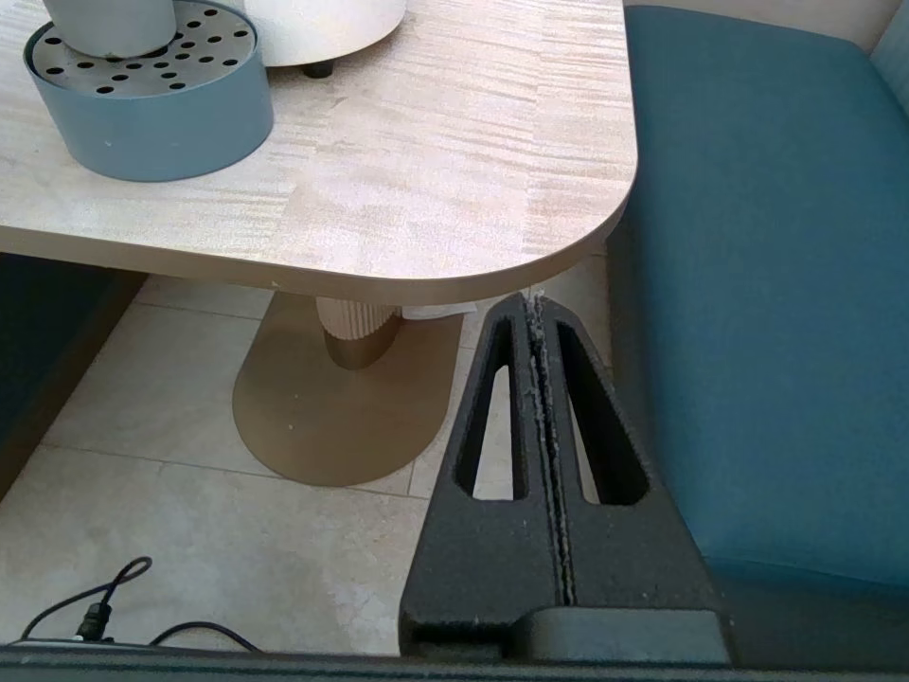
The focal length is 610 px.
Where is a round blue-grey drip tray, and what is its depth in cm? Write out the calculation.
Pixel: (161, 115)
Edge pixels: (50, 113), (265, 73)
Span in pixels = √((265 - 50)² + (113 - 73)²) = 219 px
Real span ≈ 11.4 cm
Depth = focal length × real span / span in pixels = 610 × 11.4 / 219 = 31.8 cm
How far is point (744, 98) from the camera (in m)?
1.04
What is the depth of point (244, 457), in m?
1.01
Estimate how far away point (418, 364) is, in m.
1.12
